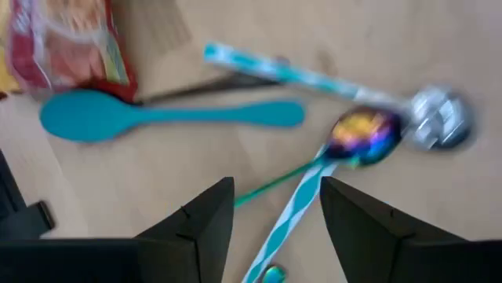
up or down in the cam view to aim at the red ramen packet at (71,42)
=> up
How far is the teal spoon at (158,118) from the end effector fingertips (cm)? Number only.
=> 11
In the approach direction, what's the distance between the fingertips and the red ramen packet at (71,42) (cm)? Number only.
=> 7
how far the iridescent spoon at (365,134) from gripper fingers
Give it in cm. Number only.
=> 8
